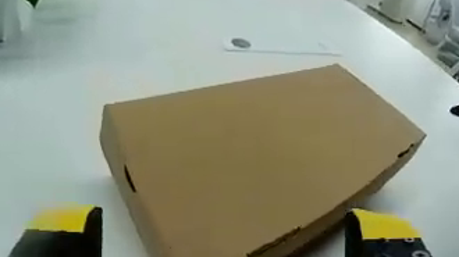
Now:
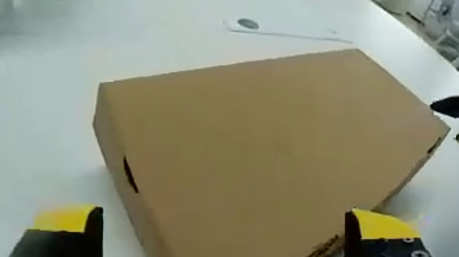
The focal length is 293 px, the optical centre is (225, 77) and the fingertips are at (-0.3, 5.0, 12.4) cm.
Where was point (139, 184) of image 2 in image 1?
[137, 186]
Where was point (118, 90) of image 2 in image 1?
[122, 111]
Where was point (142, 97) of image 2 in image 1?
[145, 117]
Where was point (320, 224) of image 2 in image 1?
[295, 214]
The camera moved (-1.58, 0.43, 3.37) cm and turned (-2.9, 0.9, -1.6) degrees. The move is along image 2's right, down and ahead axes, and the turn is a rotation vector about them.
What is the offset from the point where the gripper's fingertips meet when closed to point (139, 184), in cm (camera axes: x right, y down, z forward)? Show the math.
Same point in image 1: (137, 186)
Lens distortion: too large to triangulate
Depth by eye ≈ 13.8 cm
Right of the camera ≈ -4.3 cm
Down from the camera ≈ 5.4 cm
From the fingertips = (right, down, depth) − fingertips = (-4.3, 5.4, 13.8) − (-0.3, 5.0, 12.4) = (-4.0, 0.4, 1.4) cm
Between the fingers? maybe
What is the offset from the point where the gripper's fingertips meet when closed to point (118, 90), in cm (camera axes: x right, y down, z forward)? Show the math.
Same point in image 1: (122, 111)
Lens distortion: small
Corrected for the turn = (122, 111) rotated by (2.9, -0.9, 1.6) degrees = (117, 93)
Shift in y = 93 − 90 = 3 px, too small to triangulate
Depth by eye ≈ 18.7 cm
Right of the camera ≈ -7.1 cm
Down from the camera ≈ 0.9 cm
From the fingertips = (right, down, depth) − fingertips = (-7.1, 0.9, 18.7) − (-0.3, 5.0, 12.4) = (-6.8, -4.1, 6.3) cm
Between the fingers? no
